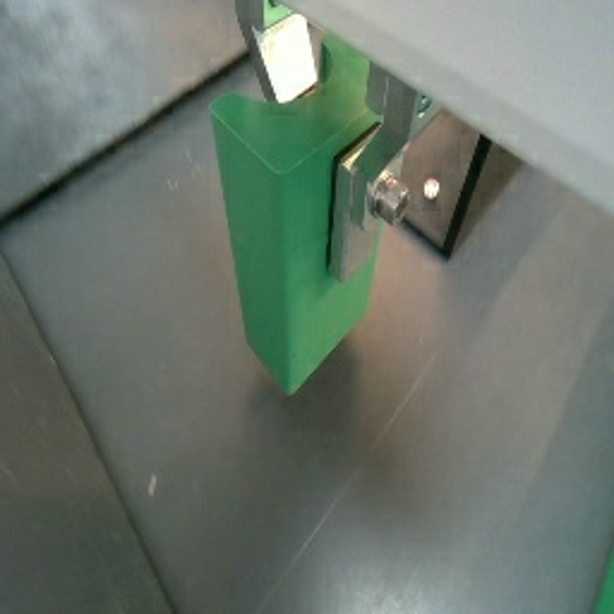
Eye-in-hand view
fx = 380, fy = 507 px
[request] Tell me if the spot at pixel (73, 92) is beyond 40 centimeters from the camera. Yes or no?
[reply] no
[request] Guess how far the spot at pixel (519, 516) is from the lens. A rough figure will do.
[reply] 18 centimeters
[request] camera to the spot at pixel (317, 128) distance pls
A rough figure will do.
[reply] 12 centimeters
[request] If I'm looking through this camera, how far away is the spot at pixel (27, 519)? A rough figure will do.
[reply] 14 centimeters
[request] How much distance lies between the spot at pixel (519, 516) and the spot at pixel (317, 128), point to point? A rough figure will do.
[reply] 16 centimeters
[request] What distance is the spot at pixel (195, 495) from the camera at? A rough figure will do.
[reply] 18 centimeters
